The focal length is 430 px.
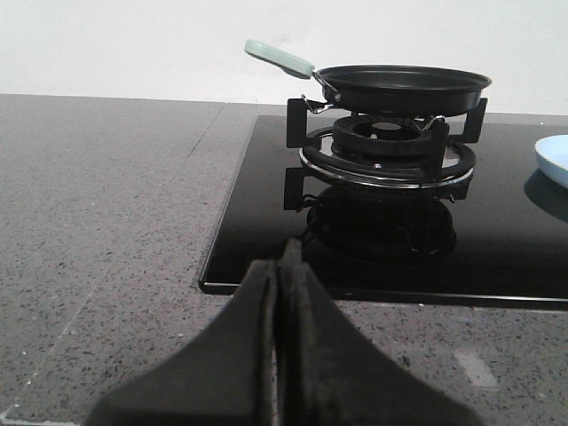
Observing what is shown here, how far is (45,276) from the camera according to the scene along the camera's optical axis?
26.1 cm

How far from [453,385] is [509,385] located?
25mm

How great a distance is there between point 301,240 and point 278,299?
0.194 m

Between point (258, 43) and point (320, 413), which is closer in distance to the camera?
point (320, 413)

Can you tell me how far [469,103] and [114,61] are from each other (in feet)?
1.801

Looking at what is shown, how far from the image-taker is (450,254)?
0.952ft

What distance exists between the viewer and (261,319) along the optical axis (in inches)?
3.39

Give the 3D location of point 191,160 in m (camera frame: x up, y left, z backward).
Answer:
(0.035, 0.098, -0.456)

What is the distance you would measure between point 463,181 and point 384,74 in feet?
0.551

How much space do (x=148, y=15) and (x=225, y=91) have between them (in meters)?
0.159

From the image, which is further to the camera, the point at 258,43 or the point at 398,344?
the point at 258,43

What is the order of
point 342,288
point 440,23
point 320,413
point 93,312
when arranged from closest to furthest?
point 320,413, point 93,312, point 342,288, point 440,23

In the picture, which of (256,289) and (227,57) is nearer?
(256,289)

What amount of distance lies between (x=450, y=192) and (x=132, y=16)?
1.776ft

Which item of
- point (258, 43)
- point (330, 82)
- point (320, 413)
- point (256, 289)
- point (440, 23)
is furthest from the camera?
point (440, 23)

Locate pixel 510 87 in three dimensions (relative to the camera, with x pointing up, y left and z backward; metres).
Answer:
(0.168, -0.359, -0.697)

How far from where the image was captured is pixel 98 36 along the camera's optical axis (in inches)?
26.79

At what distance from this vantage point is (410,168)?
1.323ft

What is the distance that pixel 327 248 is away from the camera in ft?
0.962

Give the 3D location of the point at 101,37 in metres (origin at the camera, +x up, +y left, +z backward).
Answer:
(0.242, 0.284, -0.681)

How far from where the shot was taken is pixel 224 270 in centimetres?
26.6

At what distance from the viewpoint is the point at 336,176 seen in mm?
401

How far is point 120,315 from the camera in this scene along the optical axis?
0.230 metres
